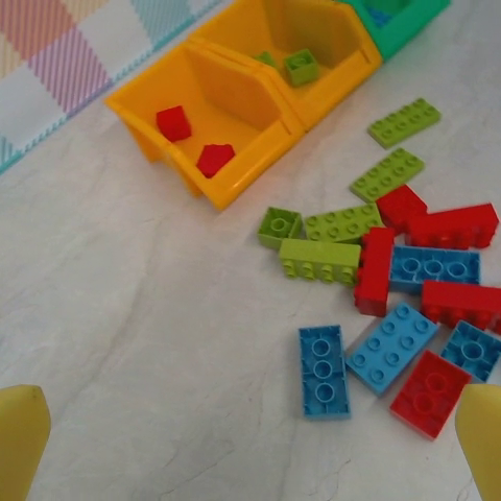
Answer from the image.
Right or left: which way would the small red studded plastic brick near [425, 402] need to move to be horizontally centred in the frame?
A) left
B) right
A) left

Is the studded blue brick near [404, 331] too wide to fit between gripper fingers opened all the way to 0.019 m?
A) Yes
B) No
A) Yes

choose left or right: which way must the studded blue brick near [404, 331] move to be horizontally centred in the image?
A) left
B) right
A) left

